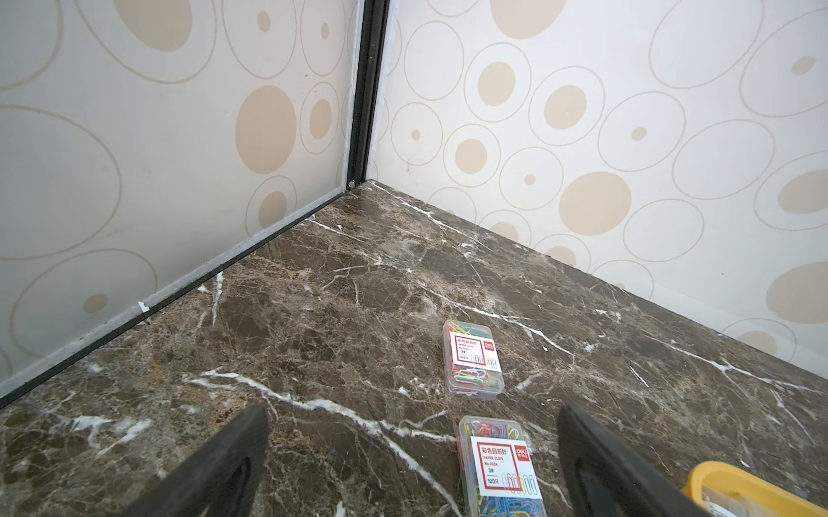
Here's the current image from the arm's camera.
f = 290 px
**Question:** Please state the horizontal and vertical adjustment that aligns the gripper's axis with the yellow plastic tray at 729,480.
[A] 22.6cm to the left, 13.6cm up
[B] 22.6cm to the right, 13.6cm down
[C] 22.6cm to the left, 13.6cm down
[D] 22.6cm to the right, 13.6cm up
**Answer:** [B]

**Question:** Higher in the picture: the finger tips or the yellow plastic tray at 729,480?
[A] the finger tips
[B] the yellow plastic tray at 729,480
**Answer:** [A]

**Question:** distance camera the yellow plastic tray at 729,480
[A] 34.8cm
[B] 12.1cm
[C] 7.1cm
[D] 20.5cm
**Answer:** [D]

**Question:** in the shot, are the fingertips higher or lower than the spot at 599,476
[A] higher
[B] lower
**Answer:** [A]

